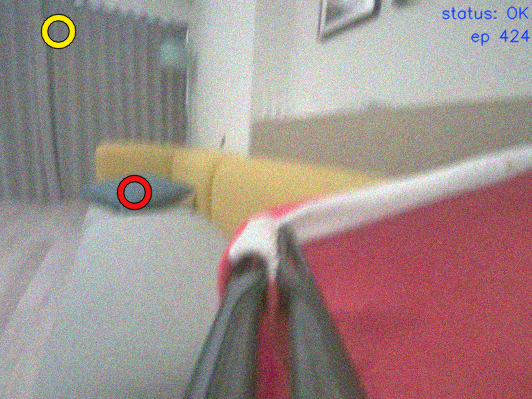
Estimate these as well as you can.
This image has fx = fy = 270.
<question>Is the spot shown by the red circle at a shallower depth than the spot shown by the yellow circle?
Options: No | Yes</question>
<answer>Yes</answer>
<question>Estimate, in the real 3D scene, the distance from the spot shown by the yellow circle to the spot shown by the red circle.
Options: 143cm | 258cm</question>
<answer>258cm</answer>
